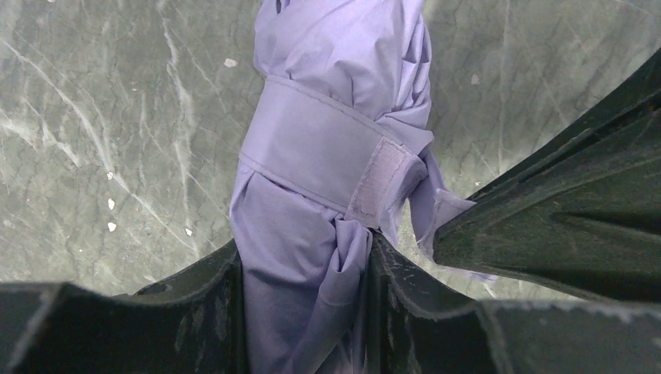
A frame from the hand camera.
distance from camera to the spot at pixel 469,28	0.146 m
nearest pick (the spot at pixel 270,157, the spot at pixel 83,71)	The spot at pixel 270,157
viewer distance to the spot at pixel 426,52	0.111 m
